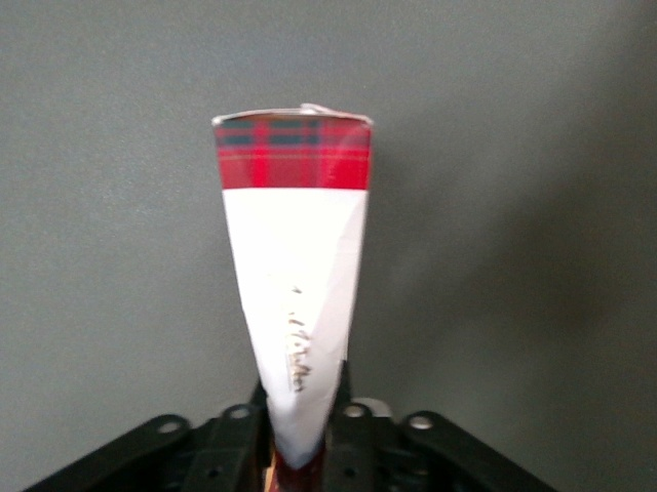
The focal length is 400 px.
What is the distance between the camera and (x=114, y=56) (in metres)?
0.19

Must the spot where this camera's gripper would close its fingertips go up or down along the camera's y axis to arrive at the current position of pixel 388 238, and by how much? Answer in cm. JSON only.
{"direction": "up", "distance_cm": 5.9}

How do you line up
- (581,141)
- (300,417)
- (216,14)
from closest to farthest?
1. (300,417)
2. (216,14)
3. (581,141)

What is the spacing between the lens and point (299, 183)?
0.325ft

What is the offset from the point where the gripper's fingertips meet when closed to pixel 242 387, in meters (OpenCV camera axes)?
(-0.038, 0.026, 0.063)

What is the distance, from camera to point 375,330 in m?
0.22

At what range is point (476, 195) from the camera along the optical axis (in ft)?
0.68

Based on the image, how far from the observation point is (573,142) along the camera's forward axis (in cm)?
20.5

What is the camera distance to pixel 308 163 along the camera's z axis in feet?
0.32

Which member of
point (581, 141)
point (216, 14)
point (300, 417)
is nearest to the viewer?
point (300, 417)

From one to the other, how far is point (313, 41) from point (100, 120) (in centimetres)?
11.0

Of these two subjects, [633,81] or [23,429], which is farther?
[23,429]

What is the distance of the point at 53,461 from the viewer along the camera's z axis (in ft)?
0.76

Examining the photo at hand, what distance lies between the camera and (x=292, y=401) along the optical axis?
0.356ft

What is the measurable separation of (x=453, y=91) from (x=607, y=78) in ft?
0.26

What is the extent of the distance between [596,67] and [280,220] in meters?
0.19

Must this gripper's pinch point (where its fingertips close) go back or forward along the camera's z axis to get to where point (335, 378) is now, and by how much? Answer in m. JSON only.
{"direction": "back", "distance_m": 0.052}

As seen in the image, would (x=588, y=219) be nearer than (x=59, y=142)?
No

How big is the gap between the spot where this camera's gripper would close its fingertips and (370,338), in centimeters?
6.8

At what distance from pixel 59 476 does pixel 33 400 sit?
0.561ft

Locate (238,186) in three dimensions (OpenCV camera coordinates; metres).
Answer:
(-0.024, -0.017, 0.101)

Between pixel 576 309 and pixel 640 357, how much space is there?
0.05 meters

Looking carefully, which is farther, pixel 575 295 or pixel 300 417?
pixel 575 295

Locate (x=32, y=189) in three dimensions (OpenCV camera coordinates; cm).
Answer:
(-14.9, -3.1, 19.7)

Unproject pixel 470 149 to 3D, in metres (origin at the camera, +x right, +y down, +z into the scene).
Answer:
(0.071, -0.052, 0.203)

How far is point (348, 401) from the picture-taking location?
125 mm

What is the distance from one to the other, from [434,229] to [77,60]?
0.631ft
